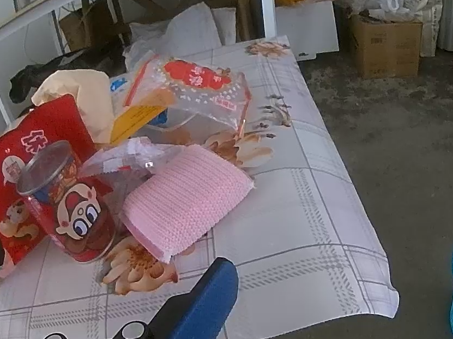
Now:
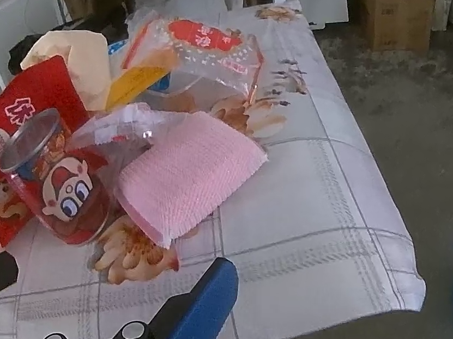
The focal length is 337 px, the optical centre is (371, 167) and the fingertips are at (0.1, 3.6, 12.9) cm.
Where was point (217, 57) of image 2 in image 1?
[209, 96]
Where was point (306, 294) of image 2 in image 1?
[285, 300]
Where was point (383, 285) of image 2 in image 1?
[354, 293]
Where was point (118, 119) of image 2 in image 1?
[123, 152]
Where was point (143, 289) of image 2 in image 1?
[146, 298]
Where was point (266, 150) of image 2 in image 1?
[253, 179]
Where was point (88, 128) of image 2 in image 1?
[96, 159]
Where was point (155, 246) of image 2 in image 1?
[156, 262]
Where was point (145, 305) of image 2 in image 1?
[148, 312]
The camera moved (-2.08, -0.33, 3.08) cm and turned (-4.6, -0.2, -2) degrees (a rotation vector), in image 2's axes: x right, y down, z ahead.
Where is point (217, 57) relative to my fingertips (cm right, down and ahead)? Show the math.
Same point in image 1: (209, 96)
Lens distortion: too large to triangulate
Depth by eye ≈ 27.2 cm
Right of the camera ≈ -14.0 cm
Down from the camera ≈ -10.0 cm
Offset = (right, down, depth) - fingertips = (-14.0, -10.0, 27.2) - (0.1, 3.6, 12.9) = (-14.1, -13.6, 14.3) cm
Between the fingers? no
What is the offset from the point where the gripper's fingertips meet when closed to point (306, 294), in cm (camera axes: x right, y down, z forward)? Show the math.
Same point in image 1: (285, 300)
Lens distortion: too large to triangulate
Depth by eye ≈ 18.2 cm
Right of the camera ≈ -3.8 cm
Down from the camera ≈ 7.3 cm
Offset = (right, down, depth) - fingertips = (-3.8, 7.3, 18.2) - (0.1, 3.6, 12.9) = (-3.9, 3.7, 5.3) cm
Between the fingers? no
